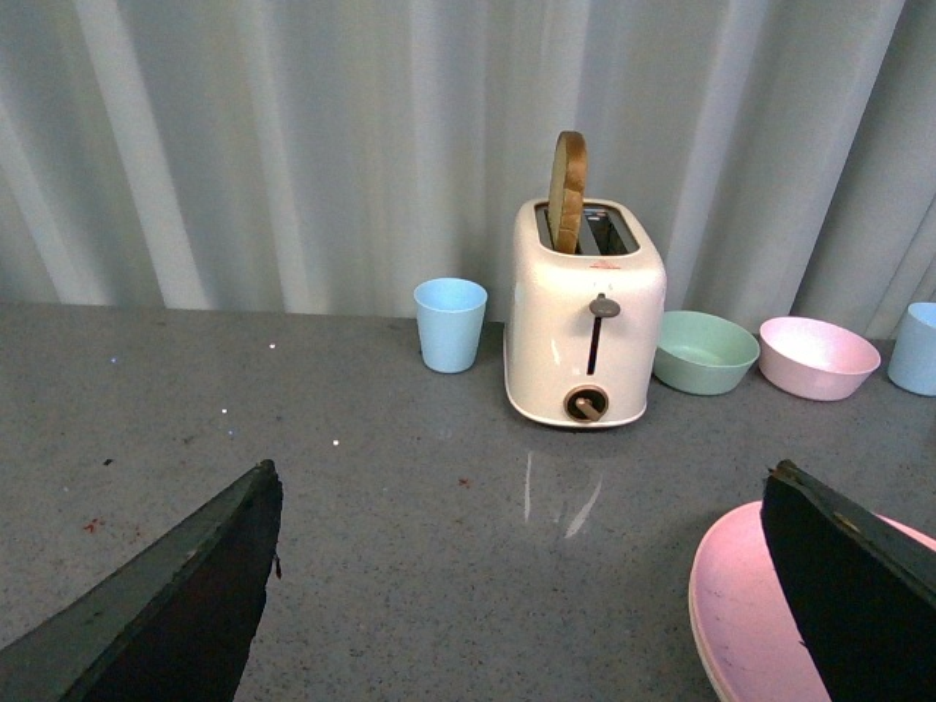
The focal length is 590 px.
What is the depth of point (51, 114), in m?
0.64
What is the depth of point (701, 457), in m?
0.54
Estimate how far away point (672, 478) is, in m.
0.51
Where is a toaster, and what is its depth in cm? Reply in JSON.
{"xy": [587, 307], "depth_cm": 48.4}
